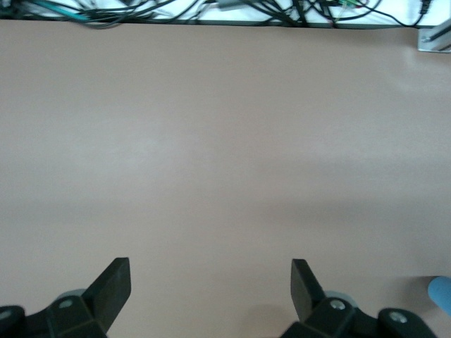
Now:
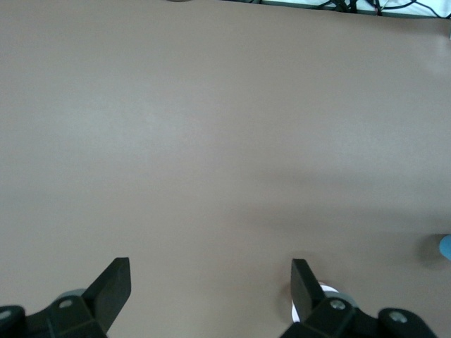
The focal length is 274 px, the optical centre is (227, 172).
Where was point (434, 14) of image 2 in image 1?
[397, 22]
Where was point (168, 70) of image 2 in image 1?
[98, 106]
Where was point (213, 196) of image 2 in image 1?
[157, 245]
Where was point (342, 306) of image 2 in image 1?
on the gripper
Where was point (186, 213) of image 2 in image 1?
hidden
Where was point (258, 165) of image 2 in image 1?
[207, 207]
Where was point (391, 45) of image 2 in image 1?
[351, 60]
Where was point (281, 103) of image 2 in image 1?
[228, 135]
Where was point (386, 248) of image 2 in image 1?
[365, 296]
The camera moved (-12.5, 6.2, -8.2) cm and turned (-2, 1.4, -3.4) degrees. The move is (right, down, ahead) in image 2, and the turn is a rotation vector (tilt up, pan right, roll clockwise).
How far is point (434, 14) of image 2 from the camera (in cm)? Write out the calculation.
Match in image 1: (397, 22)
Lens distortion: small
Corrected for the turn = (397, 22) rotated by (2, -1.4, 3.4) degrees = (400, 22)
Shift in x = 400 - 434 = -34 px
Pixels from centre = 400 - 227 = 173 px
Depth = (focal length * move right - pixels from centre * move ahead) / shift = (274 * (-12.5) - 173 * (-8.2)) / (-34) = (-3425 - (-1418.6)) / (-34) = -2006.4 / (-34) = 59.0 cm
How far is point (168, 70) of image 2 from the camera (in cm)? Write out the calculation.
Match in image 1: (98, 106)
Lens distortion: small
Corrected for the turn = (98, 106) rotated by (2, -1.4, 3.4) degrees = (93, 87)
Shift in x = 93 - 168 = -75 px
Pixels from centre = 93 - 227 = -134 px
Depth = (focal length * move right - pixels from centre * move ahead) / shift = (274 * (-12.5) - (-134) * (-8.2)) / (-75) = (-3425 - 1098.8) / (-75) = -4523.8 / (-75) = 60.3 cm
